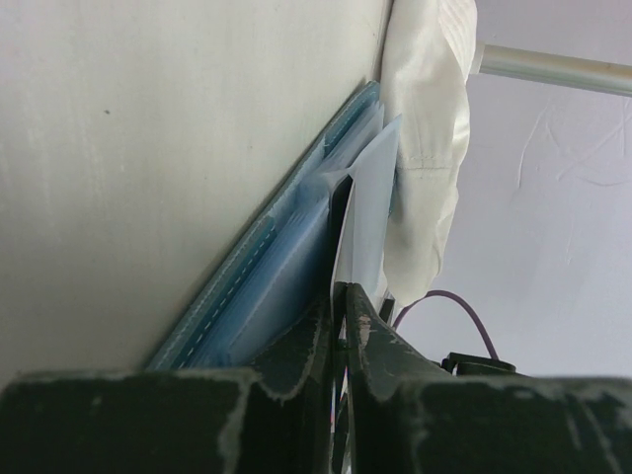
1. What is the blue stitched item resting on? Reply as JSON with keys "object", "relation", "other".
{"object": "blue stitched item", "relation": "on", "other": "pale flat surface"}
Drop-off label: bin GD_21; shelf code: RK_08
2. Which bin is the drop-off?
Bin GD_21
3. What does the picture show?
A black gripper at a blue, stitched holder with clear plastic sleeves on a pale surface, with white cloth behind it.
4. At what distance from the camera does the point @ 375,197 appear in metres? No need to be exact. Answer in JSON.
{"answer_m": 0.18}
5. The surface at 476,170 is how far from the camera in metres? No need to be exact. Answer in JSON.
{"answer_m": 0.59}
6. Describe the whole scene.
A black gripper reaches in from the bottom edge towards a blue item with stitched edges and translucent plastic sleeves, which rests on a pale flat surface. Beyond it are a bunched white cloth, a thin purple cable and a light-coloured pole. The background on the right is a plain pale grey surface with some faint marks.
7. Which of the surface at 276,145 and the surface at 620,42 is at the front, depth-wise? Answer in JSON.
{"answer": "surface at 276,145"}
